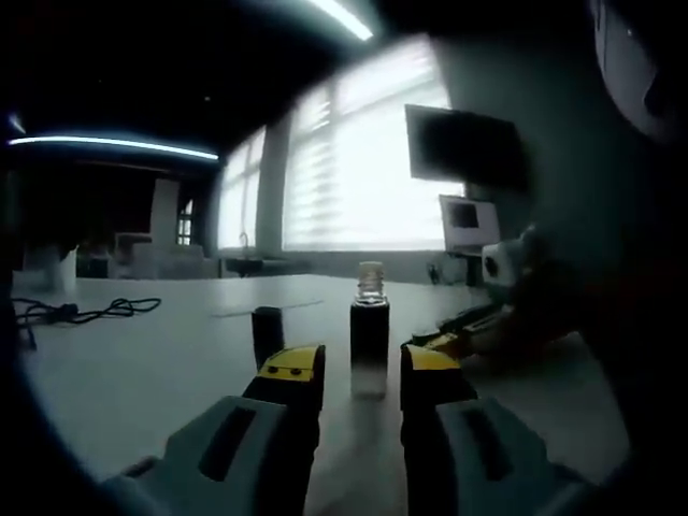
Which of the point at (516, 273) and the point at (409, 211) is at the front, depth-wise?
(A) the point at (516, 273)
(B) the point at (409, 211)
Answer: A
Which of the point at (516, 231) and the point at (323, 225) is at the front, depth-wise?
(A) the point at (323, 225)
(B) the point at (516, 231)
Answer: B
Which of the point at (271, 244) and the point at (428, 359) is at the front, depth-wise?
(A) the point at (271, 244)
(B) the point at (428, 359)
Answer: B
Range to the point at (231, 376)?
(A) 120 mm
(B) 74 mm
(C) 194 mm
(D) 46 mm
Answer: C
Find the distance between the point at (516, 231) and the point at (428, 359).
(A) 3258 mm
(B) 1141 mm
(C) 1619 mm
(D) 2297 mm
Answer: B
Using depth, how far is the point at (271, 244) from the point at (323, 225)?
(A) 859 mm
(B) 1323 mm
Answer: A
